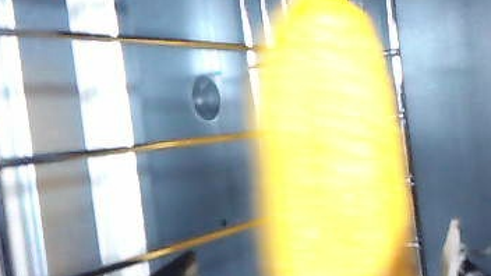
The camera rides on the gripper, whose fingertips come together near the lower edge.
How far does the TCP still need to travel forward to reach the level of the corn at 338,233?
0.033 metres
